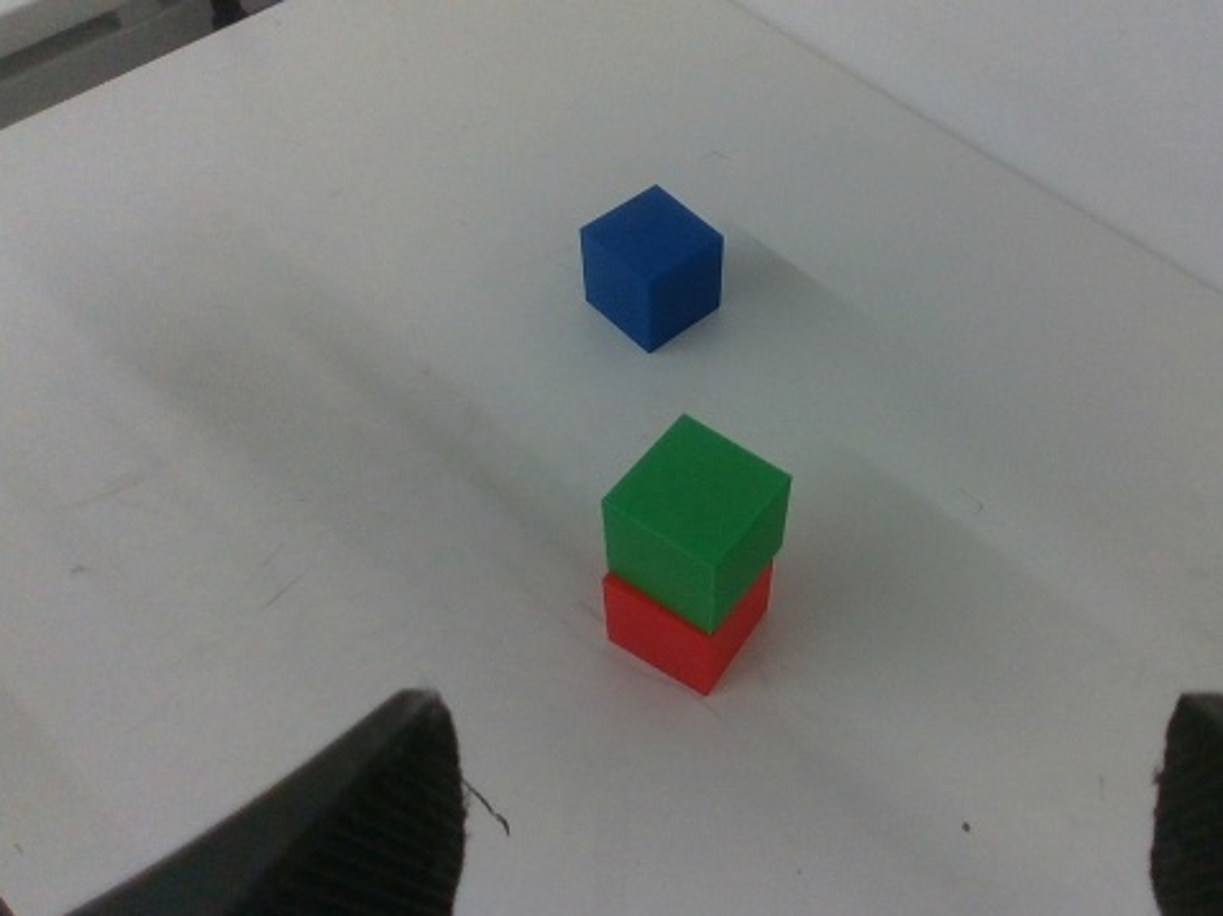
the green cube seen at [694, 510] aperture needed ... 6 centimetres.
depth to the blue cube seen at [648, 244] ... 55 centimetres.
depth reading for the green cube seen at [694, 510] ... 41 centimetres.
